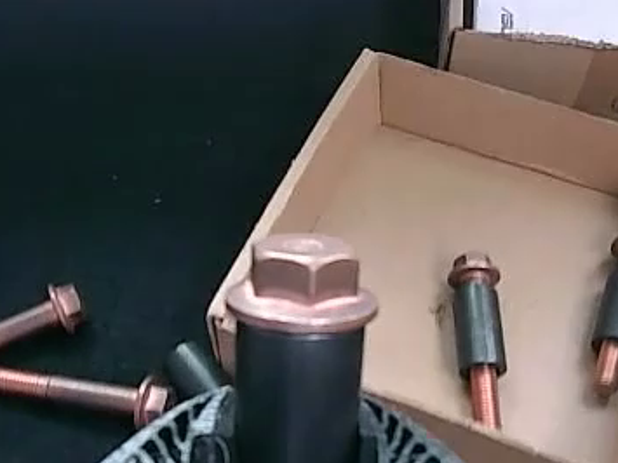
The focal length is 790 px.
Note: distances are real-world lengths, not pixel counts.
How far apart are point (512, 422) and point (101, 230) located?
18.8 centimetres

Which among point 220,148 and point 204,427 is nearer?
point 204,427

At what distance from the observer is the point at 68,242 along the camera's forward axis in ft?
1.113

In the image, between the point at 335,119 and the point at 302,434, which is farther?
the point at 335,119

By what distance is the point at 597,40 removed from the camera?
359mm

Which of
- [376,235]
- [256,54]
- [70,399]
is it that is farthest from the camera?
[256,54]

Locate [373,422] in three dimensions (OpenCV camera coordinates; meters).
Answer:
(0.010, 0.030, 0.123)

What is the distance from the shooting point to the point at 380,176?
35.9cm

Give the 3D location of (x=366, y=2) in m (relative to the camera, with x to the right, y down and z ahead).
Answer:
(0.031, -0.125, 0.443)

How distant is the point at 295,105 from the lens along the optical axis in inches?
15.47

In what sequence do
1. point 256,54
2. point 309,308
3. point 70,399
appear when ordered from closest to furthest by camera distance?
point 309,308 < point 70,399 < point 256,54

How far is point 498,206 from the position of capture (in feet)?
1.143

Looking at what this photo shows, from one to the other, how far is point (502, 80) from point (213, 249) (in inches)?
5.88

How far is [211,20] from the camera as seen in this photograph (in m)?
0.433

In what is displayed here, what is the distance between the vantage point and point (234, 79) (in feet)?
1.327

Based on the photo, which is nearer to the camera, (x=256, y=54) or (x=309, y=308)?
(x=309, y=308)

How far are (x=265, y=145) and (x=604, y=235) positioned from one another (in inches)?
6.20

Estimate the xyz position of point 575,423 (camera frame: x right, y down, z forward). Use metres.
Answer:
(0.097, 0.070, 0.284)

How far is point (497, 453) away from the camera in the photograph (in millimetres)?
258

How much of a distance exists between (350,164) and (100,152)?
118mm

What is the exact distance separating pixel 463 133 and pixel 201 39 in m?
0.151

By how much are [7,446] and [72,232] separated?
0.098m

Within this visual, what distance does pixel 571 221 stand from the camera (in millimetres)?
343
